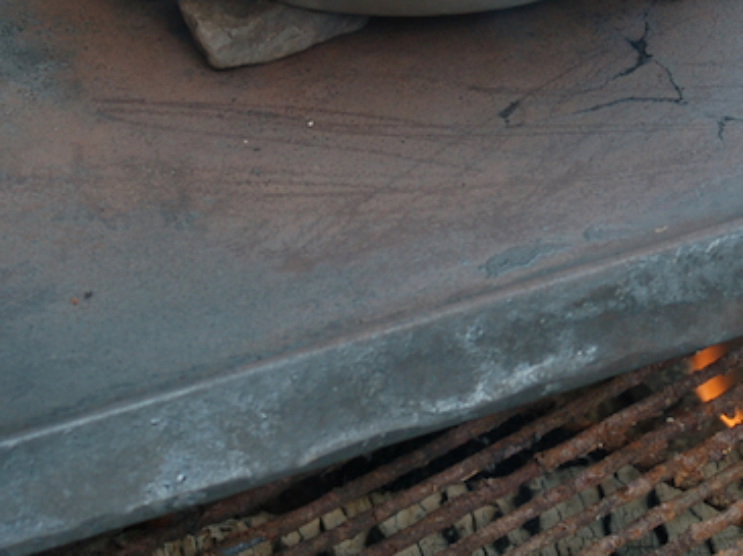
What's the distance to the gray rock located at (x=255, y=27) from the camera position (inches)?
19.9
